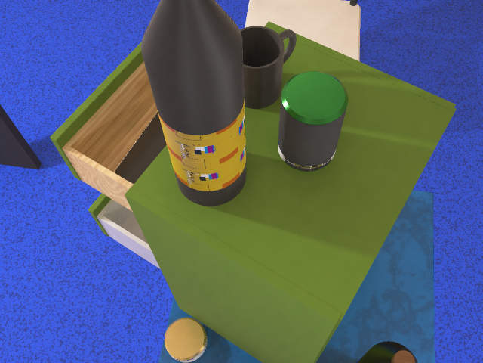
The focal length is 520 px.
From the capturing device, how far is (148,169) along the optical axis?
656mm

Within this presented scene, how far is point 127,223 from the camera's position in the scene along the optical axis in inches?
41.10

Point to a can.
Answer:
(186, 339)

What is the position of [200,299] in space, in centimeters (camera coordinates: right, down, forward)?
(-7.1, 20.2, 89.0)

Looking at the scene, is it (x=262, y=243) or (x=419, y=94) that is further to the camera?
(x=419, y=94)

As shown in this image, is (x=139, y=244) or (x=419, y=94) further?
(x=139, y=244)

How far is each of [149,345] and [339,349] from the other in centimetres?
100.3

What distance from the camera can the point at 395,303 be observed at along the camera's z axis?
3.606ft

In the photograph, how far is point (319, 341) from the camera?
658mm

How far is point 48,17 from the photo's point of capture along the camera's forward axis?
2674 millimetres

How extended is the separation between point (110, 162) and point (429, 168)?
1710mm

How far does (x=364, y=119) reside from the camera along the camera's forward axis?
686 millimetres

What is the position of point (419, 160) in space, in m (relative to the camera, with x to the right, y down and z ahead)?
(0.226, -0.026, 0.654)

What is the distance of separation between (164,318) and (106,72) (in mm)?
1234

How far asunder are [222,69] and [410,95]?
0.370 meters

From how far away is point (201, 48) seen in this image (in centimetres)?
41.2

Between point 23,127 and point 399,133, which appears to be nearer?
point 399,133

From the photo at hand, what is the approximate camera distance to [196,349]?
1.029 metres
